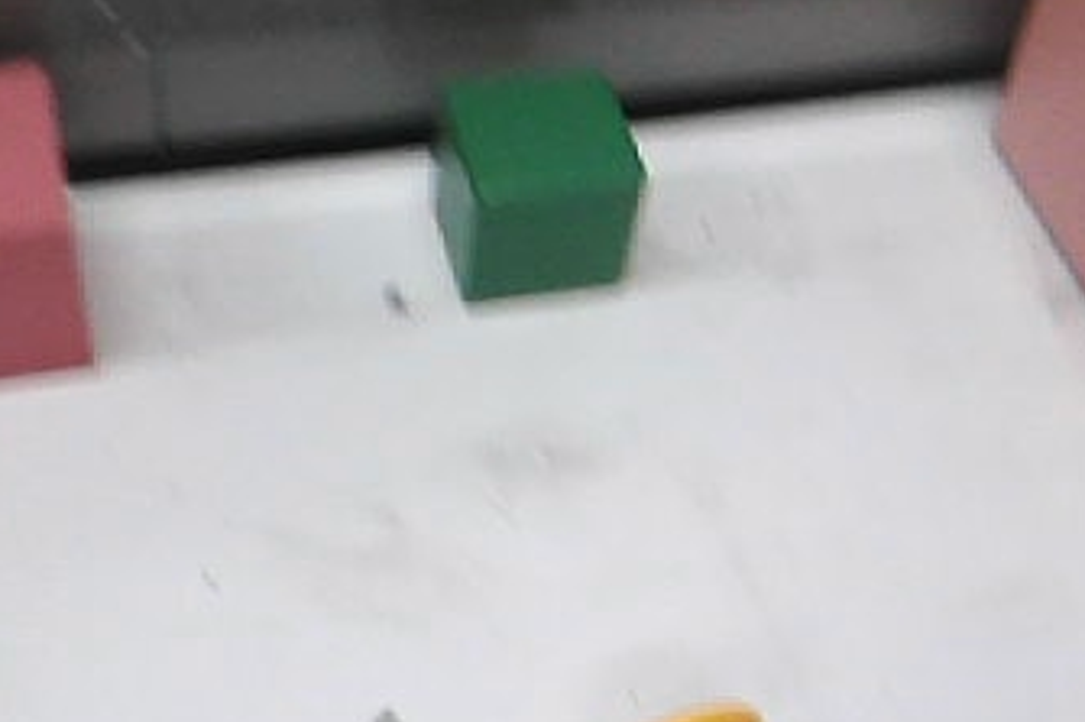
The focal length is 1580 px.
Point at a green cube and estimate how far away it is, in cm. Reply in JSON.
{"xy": [539, 166], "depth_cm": 42.6}
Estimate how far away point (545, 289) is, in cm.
45.6
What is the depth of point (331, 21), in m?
0.437
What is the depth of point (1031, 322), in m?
0.479
